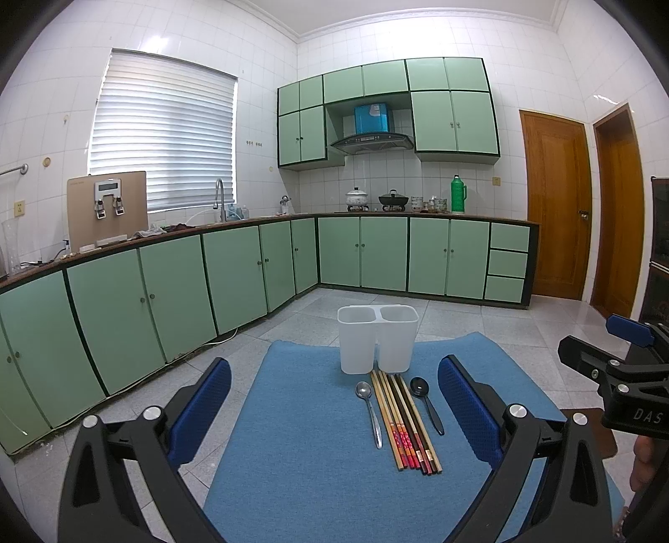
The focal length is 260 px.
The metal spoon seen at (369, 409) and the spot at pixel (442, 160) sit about 2.6 m from each other.
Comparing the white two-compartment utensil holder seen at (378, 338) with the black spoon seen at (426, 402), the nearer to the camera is the black spoon.
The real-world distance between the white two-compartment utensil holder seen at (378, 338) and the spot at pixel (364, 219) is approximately 2.0 m.
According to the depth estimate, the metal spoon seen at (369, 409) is 0.4 m from the camera.
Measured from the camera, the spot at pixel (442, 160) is 2.3 m away.
